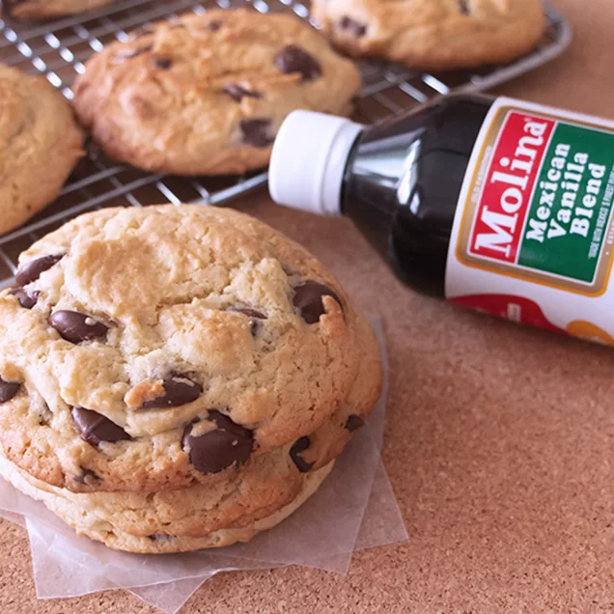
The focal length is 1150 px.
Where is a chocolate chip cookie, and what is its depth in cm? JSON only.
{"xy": [209, 91], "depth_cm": 34.6}
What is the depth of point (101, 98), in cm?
34.9
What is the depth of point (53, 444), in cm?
25.2
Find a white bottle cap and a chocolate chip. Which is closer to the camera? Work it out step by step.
White bottle cap: pixel (311, 161), depth ≈ 30.3 cm
Chocolate chip: pixel (218, 444), depth ≈ 25.1 cm
Depths: 25.1 < 30.3
Closer to the camera: chocolate chip
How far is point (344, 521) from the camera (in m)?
0.276
